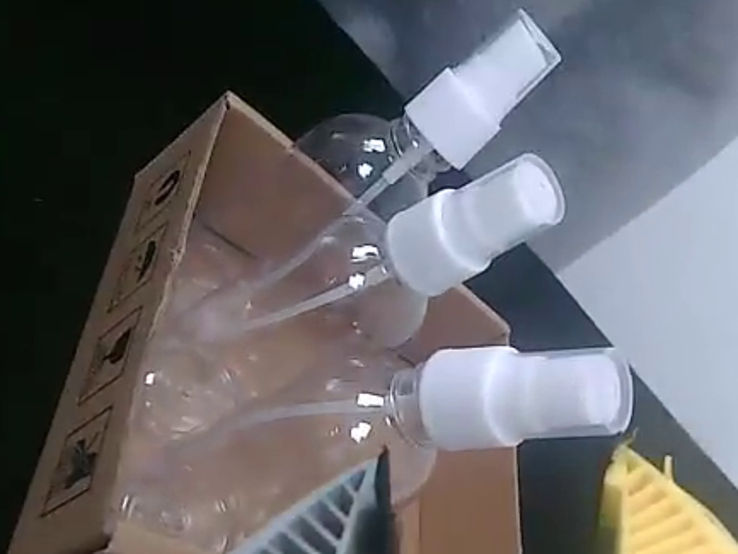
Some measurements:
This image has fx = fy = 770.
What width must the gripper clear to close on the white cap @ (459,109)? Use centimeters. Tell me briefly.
Probably around 1.8 centimetres.
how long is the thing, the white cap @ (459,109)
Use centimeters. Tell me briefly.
Looks like 4.4 centimetres.
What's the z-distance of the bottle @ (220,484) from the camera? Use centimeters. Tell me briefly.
I'd estimate 25.1 centimetres.
